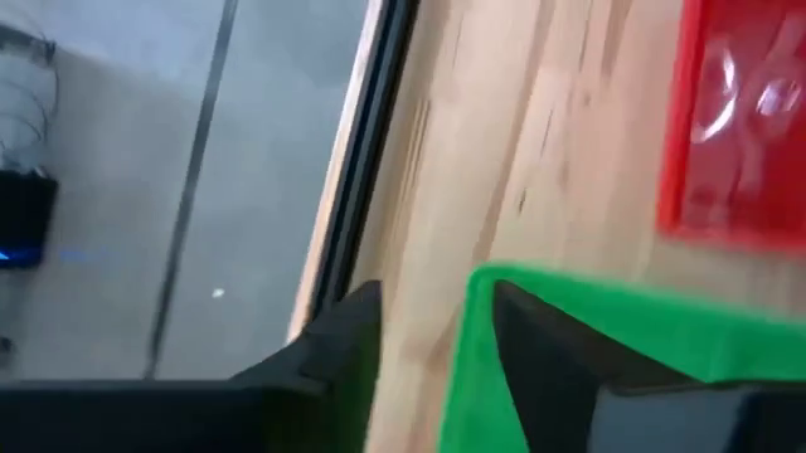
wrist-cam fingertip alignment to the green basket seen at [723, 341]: right 152 millimeters, down 68 millimeters
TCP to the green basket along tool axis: 78 millimeters
